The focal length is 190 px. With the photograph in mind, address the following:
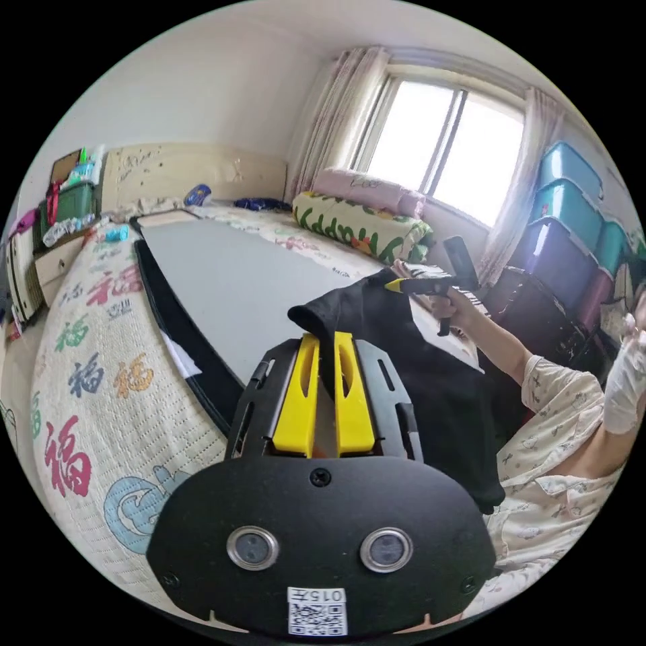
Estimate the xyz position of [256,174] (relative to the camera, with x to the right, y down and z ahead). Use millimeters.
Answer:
(-1085, -2346, 2208)

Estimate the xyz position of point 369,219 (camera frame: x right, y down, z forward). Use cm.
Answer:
(35.1, -88.2, 136.5)

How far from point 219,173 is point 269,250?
7.480ft

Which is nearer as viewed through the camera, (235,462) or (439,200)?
(235,462)

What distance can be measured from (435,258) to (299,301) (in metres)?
1.91

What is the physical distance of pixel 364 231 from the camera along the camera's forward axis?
4.571 feet

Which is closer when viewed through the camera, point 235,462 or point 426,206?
point 235,462

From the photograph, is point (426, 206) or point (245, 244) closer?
point (245, 244)

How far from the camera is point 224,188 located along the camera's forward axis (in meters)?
2.00

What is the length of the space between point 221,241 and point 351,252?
37.33 inches

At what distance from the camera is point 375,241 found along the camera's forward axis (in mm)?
1369

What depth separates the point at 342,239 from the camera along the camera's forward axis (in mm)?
1553

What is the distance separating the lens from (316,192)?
1.74m

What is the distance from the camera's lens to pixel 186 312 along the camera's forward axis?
380 mm

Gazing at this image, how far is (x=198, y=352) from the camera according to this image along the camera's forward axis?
315 millimetres

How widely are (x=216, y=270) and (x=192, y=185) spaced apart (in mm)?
2323

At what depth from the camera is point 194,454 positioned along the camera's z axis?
0.620 feet

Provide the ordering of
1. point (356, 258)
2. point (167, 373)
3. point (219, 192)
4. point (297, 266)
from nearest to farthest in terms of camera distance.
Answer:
point (167, 373), point (297, 266), point (356, 258), point (219, 192)

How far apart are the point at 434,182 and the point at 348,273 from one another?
2.12m

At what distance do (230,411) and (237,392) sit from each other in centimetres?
3.7

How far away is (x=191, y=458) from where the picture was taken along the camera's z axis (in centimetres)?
18.3

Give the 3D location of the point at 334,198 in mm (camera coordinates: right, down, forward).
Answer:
(78, -1236, 1567)

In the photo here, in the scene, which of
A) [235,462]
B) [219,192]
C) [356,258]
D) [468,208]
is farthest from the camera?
[219,192]
